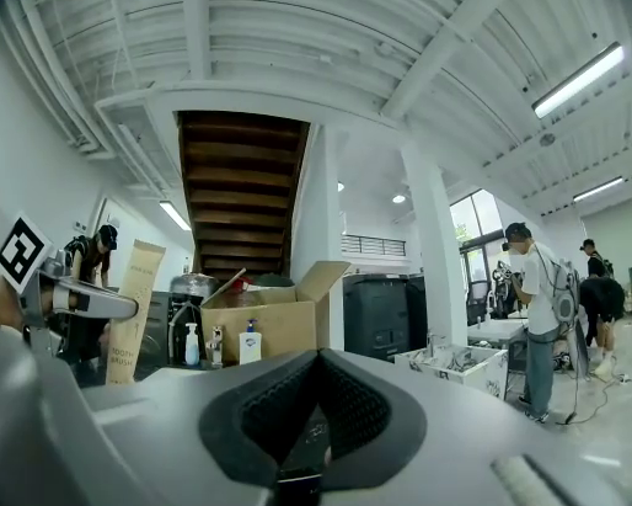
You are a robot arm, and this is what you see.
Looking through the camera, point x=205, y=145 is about 161.0 cm away.
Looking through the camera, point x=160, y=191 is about 224.6 cm away.
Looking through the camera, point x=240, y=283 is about 118.3 cm away.
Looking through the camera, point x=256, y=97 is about 120.2 cm away.
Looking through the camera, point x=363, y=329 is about 122.9 cm away.
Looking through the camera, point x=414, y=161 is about 153.5 cm away.
